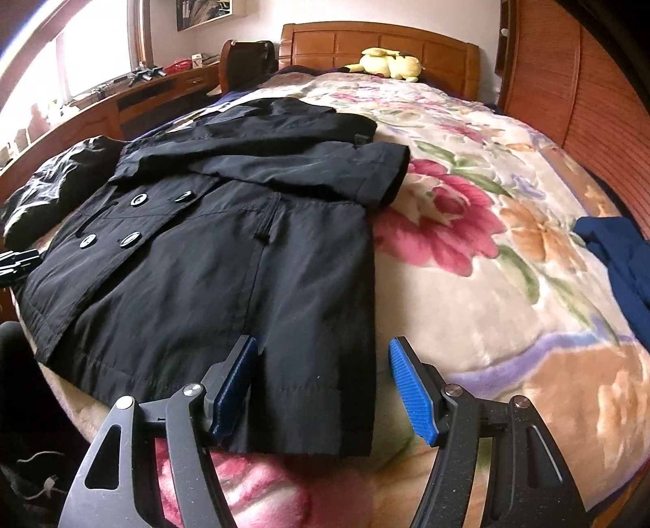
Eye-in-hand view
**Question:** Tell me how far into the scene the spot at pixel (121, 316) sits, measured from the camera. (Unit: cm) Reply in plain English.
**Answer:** That's 12.4 centimetres.

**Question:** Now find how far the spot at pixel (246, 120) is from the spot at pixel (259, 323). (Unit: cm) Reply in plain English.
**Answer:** It's about 37.9 centimetres.

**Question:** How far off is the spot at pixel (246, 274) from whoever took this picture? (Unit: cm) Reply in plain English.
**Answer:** The camera is 15.5 centimetres from the spot at pixel (246, 274).

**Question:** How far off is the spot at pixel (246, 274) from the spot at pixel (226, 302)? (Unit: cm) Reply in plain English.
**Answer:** It's about 2.4 centimetres.

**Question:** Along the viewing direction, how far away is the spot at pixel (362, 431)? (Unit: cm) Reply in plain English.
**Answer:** Maybe 9.3 centimetres.

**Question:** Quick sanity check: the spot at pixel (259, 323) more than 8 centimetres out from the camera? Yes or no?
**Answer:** Yes.

